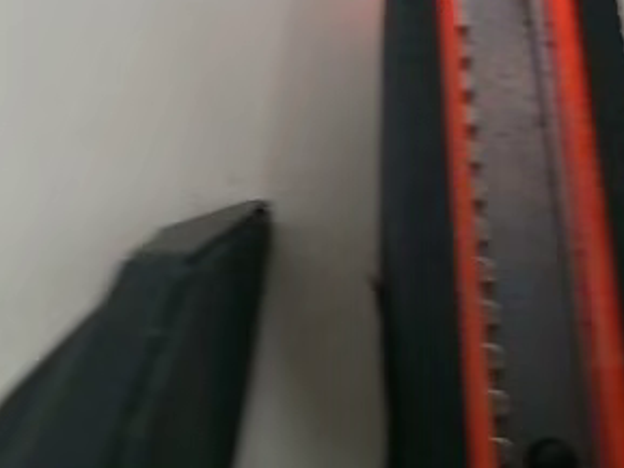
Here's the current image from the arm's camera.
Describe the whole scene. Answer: A long black object with orange-red strips and a row of small teeth, likely a utility knife, runs along the right side of the view. A dark, pointed gripper finger reaches in from the lower left. Both are seen against a plain, pale surface.
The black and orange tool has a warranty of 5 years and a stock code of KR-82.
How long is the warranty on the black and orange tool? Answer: 5 years
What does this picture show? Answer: A close-up of a black and orange tool that looks like a utility knife on a pale surface, with a dark gripper finger beside it.
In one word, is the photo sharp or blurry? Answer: Blurry
Please report the distance between the lens and the knife seen at (521, 382). Report lengths in meters. Answer: 0.084 m.
Between pixel (534, 85) and pixel (68, 359), which is further from where the shot was taken? Answer: Pixel (534, 85).
